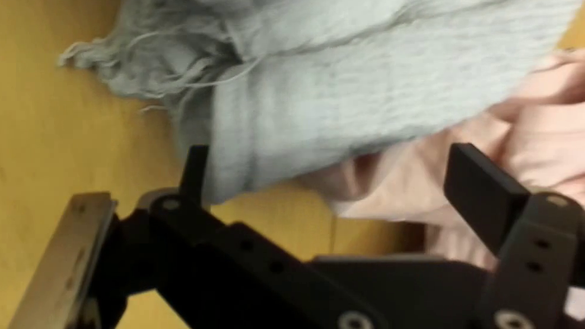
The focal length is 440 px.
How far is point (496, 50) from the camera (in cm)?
16.9
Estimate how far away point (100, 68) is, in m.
0.220
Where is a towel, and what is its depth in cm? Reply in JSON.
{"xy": [333, 24], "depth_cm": 16.5}
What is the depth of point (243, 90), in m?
0.168
